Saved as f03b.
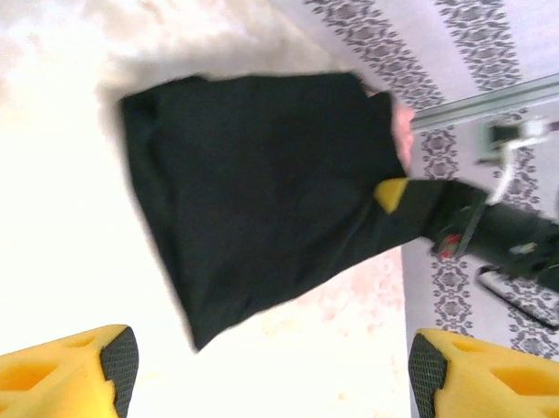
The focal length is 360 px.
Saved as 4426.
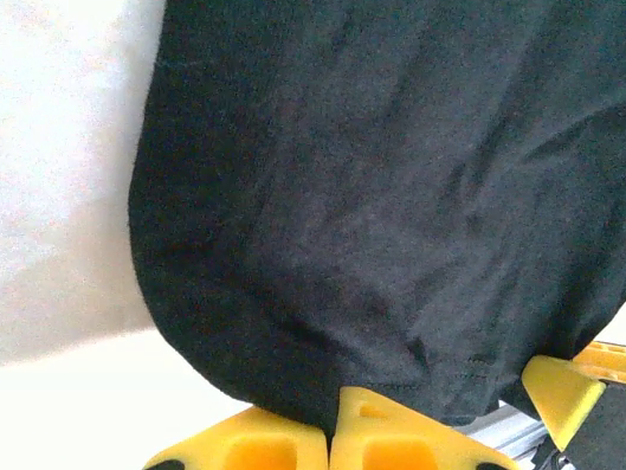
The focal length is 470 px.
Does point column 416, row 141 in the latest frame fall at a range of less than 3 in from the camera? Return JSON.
{"estimate": false}

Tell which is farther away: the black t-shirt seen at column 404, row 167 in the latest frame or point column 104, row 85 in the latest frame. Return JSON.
{"estimate": "black t-shirt seen at column 404, row 167 in the latest frame"}

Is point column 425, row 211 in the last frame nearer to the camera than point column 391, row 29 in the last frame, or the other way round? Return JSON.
{"estimate": "point column 391, row 29 in the last frame"}

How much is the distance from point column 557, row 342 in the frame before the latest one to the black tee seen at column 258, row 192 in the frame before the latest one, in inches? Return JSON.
{"estimate_in": 24.8}

